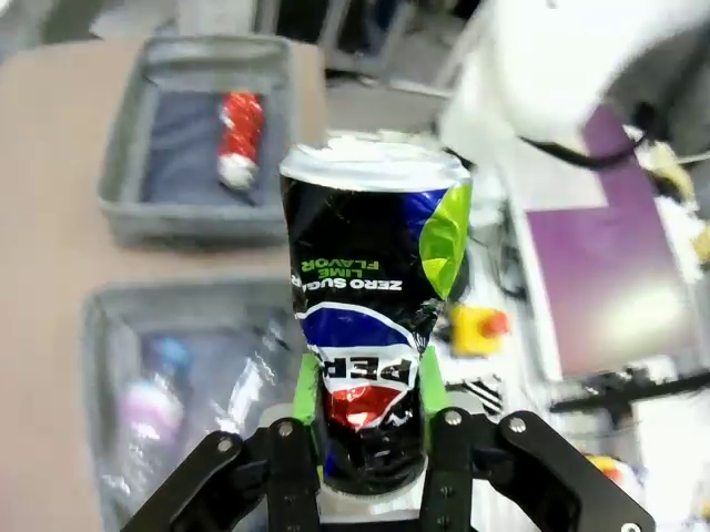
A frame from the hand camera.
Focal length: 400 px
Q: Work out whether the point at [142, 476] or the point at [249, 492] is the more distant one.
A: the point at [142, 476]
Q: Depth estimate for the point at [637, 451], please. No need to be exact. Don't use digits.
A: fifty-six centimetres
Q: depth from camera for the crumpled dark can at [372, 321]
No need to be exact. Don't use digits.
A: twelve centimetres
